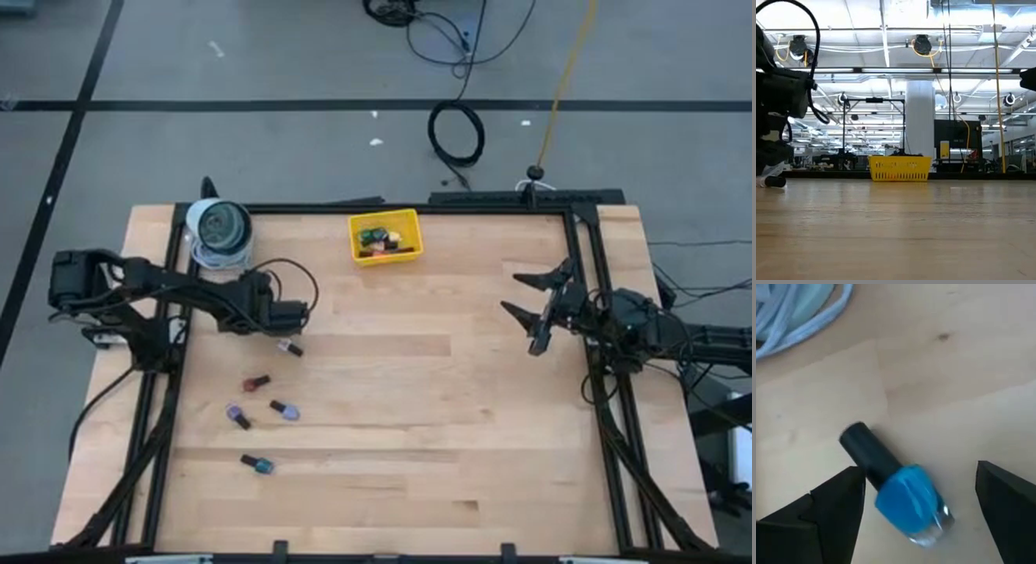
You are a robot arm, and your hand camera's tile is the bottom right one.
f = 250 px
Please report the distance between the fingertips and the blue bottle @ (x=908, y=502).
The blue bottle @ (x=908, y=502) lies roughly 1.9cm from the fingertips.
